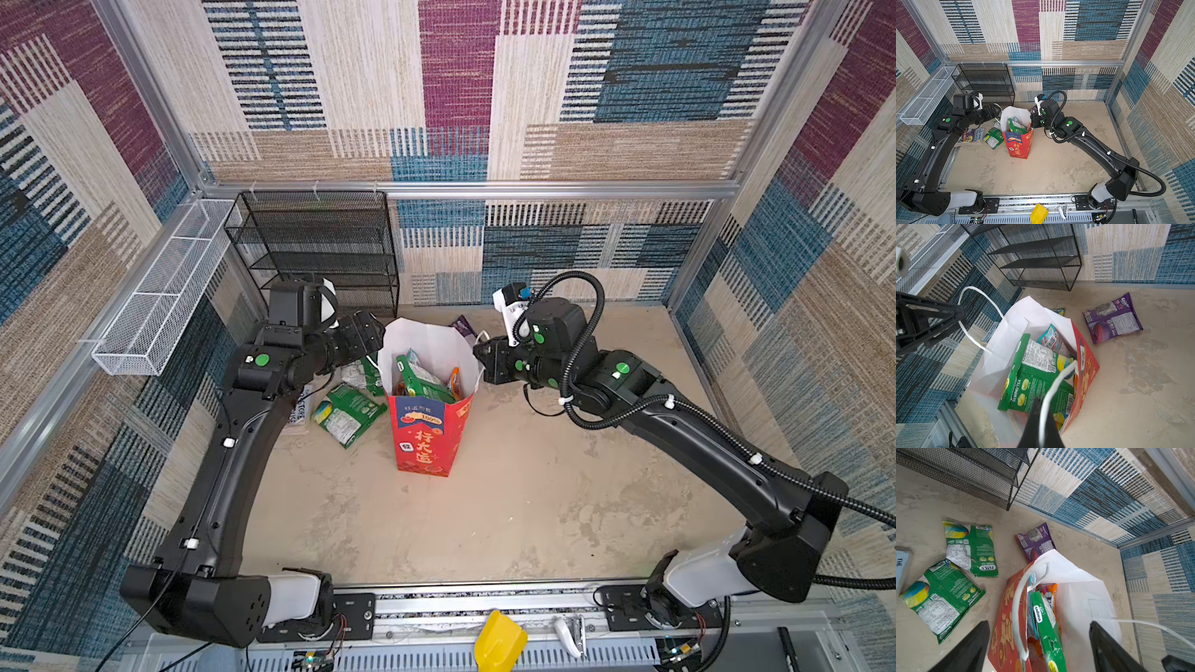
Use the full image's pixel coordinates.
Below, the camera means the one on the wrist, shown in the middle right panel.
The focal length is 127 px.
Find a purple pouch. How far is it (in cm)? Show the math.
Position in the image: (1112, 318)
Opposite edges: (1105, 303), (1118, 336)
Size in the image = √((1118 − 1105)² + (336 − 303)²) = 35 px
Actual size ≈ 11.5 cm
Depth = focal length × actual size ÷ size in the image = 127 × 11.5 ÷ 35 = 41.7 cm
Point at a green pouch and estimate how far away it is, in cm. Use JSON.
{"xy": [1033, 378], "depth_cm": 23.6}
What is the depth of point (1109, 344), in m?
0.403
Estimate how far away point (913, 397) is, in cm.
52.3
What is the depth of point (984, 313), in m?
0.673
